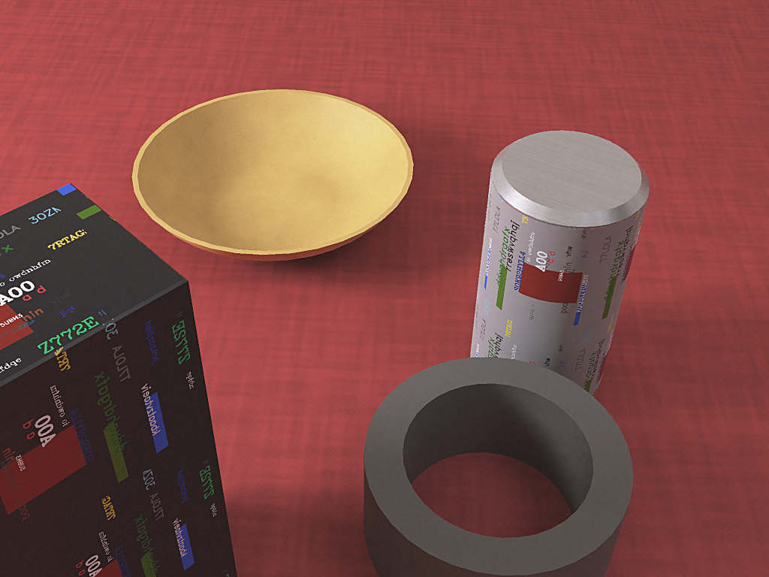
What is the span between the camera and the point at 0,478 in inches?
10.22

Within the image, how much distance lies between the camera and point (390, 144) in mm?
579

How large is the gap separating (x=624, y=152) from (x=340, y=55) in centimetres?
34.6

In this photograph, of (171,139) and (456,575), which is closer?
(456,575)

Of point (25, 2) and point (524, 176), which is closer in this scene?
point (524, 176)

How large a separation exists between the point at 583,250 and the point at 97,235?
0.195m

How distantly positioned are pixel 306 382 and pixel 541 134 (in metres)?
0.165

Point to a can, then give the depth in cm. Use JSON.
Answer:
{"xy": [557, 252], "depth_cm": 39.0}

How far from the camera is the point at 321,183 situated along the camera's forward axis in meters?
0.587

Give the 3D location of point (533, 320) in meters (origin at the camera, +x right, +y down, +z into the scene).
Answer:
(0.065, 0.014, 0.419)

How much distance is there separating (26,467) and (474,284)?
0.307 meters

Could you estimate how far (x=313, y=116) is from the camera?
60.9 cm

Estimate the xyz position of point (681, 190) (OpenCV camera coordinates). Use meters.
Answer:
(0.184, -0.061, 0.595)

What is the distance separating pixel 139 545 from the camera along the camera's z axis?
32.2 cm

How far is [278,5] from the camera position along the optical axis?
2.507 ft

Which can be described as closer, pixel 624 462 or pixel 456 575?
pixel 456 575

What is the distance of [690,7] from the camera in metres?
0.774

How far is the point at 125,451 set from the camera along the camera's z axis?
0.292 metres
